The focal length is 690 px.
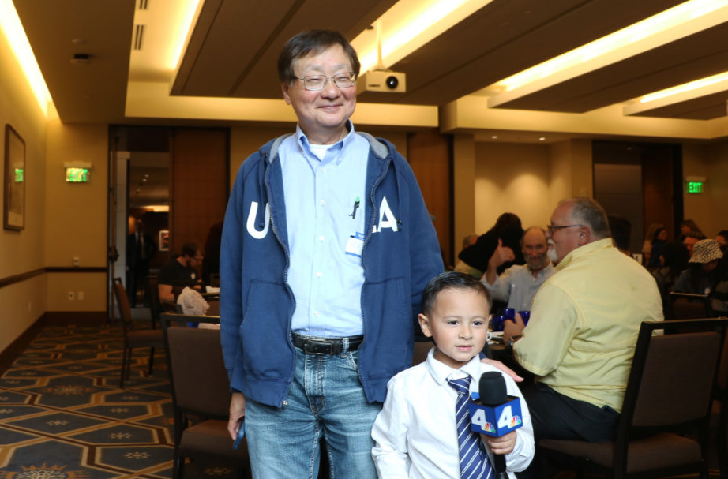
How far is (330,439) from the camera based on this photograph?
1663 mm

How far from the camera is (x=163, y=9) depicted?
7.41m

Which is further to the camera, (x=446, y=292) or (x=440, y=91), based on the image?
(x=440, y=91)

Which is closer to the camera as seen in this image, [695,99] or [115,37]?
[115,37]

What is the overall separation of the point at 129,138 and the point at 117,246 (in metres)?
1.83

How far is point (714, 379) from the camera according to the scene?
2773mm

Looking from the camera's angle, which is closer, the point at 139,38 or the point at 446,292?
the point at 446,292

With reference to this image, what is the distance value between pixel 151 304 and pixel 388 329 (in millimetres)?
6023

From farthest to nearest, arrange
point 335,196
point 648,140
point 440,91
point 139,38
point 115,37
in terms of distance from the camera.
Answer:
point 648,140 → point 440,91 → point 139,38 → point 115,37 → point 335,196

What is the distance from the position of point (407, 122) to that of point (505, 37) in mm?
4034

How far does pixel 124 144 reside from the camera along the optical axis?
12.4 metres

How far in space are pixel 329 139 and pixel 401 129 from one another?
31.9 feet

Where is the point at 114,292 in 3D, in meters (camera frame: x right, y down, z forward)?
(-2.30, 0.49, 6.44)

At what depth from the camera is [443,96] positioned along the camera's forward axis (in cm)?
982

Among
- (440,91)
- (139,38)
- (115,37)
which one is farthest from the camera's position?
(440,91)

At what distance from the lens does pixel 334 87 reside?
63.2 inches

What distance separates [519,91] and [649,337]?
7.82m

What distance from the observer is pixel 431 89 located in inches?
368

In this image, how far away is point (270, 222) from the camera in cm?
165

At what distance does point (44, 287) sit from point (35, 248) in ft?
3.96

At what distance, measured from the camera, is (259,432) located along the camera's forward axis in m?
1.64

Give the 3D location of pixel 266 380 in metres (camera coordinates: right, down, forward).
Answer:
(-0.22, 0.32, 1.58)

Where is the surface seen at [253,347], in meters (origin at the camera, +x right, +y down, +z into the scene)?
(-0.25, 0.25, 1.58)
